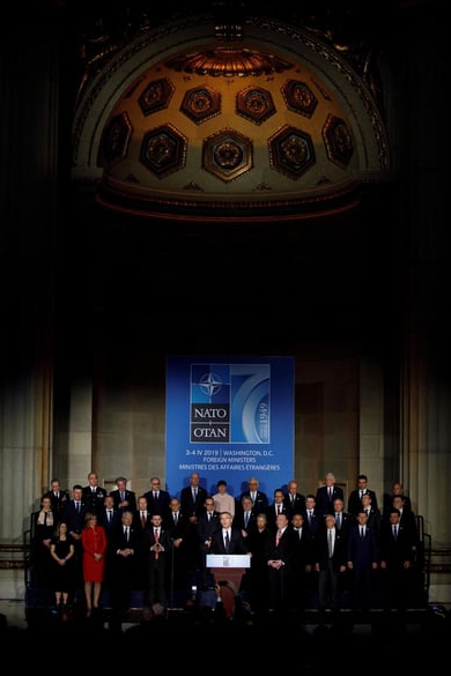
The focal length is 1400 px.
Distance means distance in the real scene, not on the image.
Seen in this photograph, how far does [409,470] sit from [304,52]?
713 cm

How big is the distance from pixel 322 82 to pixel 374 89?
0.90m

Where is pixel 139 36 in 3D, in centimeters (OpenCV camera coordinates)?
(-142, -496, 2298)

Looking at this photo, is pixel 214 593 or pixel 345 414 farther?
pixel 345 414

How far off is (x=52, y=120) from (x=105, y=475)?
6915 millimetres

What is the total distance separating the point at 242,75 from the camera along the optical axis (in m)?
25.7

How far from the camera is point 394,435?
23383 millimetres

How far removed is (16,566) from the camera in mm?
20843

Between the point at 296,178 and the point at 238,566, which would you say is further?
the point at 296,178

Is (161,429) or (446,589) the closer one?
(446,589)

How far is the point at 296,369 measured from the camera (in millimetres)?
26231

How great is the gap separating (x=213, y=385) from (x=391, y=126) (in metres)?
5.43

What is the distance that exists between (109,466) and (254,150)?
259 inches

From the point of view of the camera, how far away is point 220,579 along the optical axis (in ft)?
64.0

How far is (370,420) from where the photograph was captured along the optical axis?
78.3 feet

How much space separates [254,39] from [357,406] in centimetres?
665

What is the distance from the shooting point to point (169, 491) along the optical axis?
24.4 metres

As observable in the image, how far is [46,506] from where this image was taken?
2017cm

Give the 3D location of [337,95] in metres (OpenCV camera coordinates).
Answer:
(1.85, -4.03, 23.19)

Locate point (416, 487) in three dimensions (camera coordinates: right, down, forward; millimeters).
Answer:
(2942, 2293, 21478)

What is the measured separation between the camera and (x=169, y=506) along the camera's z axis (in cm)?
2140
